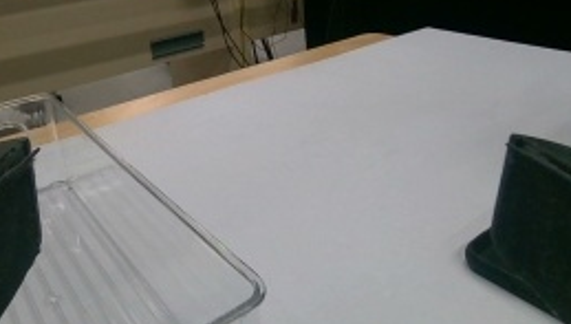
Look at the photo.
### Under 90 cm from the camera, the surface at (550, 65)?
Yes.

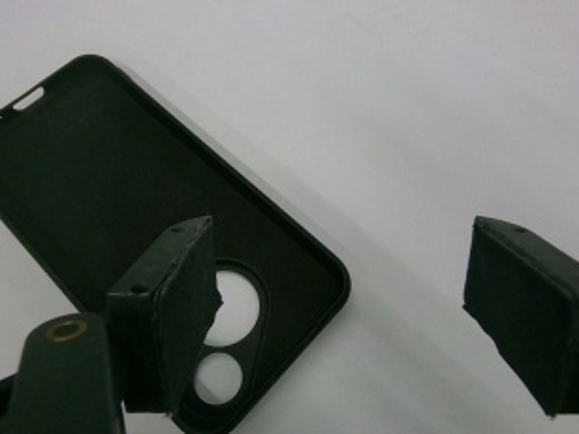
### Under 20 cm from the camera, the surface at (423, 372)?
Yes.

